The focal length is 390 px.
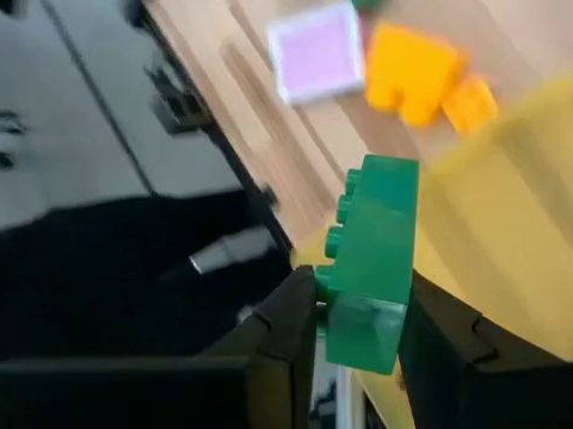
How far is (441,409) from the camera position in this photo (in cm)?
6.9

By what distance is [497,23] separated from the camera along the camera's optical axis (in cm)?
25.3

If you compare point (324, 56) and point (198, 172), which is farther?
point (198, 172)

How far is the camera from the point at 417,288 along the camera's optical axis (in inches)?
3.41

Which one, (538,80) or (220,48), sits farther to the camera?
(220,48)

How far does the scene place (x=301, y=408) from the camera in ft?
0.240

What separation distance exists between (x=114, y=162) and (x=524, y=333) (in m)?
2.426

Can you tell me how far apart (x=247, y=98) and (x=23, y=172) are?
3549 millimetres

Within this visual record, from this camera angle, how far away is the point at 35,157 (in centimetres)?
309.9

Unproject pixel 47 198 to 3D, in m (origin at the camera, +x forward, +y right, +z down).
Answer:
(3.135, -1.824, -0.123)

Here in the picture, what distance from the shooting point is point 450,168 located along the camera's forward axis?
29.7 centimetres

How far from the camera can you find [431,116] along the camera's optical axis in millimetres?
275

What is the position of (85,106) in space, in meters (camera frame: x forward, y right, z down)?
(2.422, -1.191, -0.643)

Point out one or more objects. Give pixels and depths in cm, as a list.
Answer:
- green block (369, 265): 9.3 cm

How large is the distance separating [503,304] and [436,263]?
0.197 feet

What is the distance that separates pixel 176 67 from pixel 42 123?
2.890 m

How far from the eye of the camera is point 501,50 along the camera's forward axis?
0.255m
